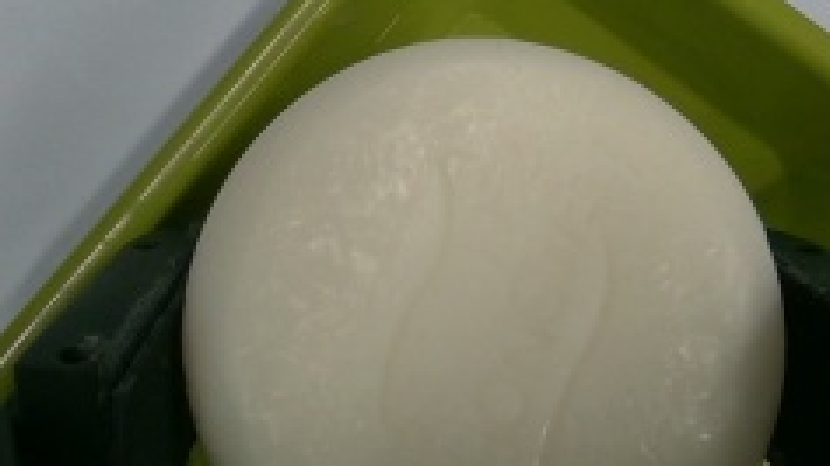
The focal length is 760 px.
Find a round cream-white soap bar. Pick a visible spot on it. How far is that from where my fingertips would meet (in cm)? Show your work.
Where the fingertips would meet: pixel (464, 275), depth ≈ 11.4 cm
Round cream-white soap bar: pixel (485, 317), depth ≈ 7.4 cm
Forward = object depth − fingertip depth = 7.4 − 11.4 = -4.0 cm
Right of the fingertips ≈ -0.1 cm
Down from the fingertips ≈ 0.1 cm
Total distance = √(forward² + right² + down²) = √((-4.0)² + (-0.1)² + 0.1²) = 4.0 cm
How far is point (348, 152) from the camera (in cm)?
7.8
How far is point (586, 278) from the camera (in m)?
0.074
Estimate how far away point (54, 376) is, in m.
0.065
